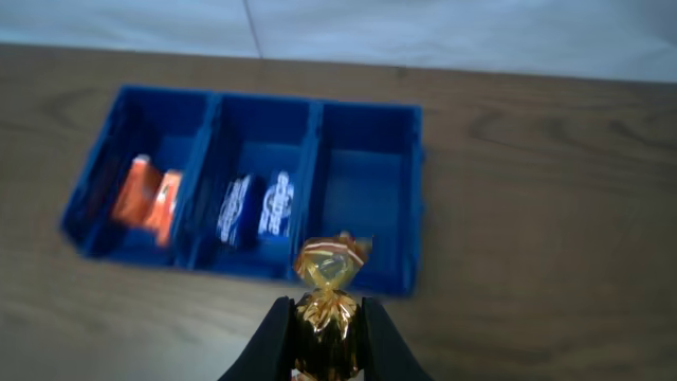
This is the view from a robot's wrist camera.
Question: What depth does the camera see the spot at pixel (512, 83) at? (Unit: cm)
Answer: approximately 43.8 cm

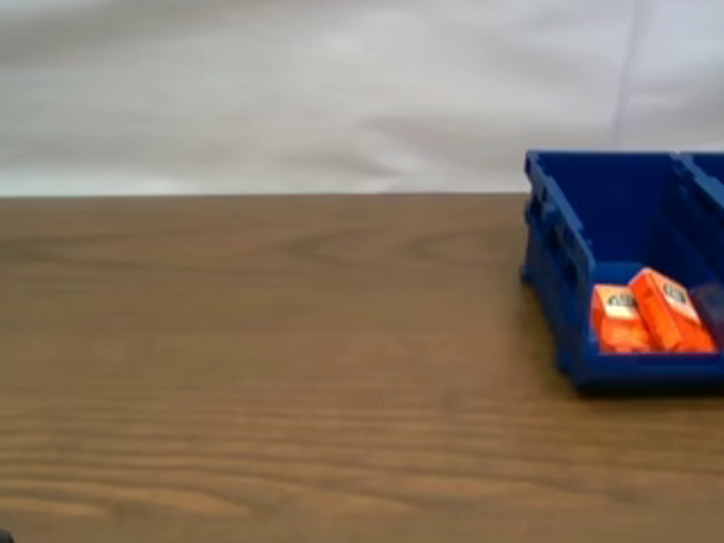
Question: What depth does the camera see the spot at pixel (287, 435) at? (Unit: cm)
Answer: approximately 35.7 cm

